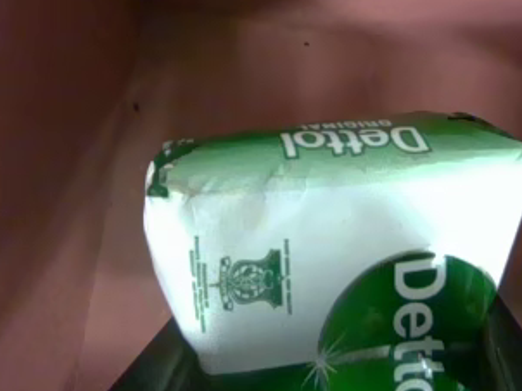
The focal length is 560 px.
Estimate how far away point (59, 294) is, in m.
0.148
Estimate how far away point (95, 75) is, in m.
0.147
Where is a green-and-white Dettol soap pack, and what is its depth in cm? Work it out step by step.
Location: (331, 229)
Opposite edges: (160, 277), (502, 274)
Apparent size = √((502 − 160)² + (277 − 274)²) = 342 px
True size ≈ 4.4 cm
Depth = focal length × true size / apparent size = 560 × 4.4 / 342 = 7.2 cm
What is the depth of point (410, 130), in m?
0.077
